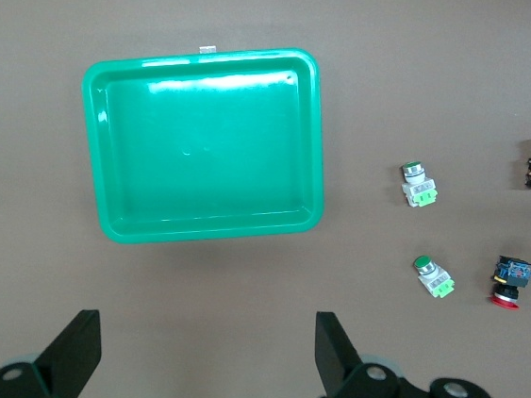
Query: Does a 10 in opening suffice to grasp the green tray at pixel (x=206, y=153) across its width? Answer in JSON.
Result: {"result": false}
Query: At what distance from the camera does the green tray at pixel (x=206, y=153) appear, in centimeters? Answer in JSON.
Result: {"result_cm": 55.3}
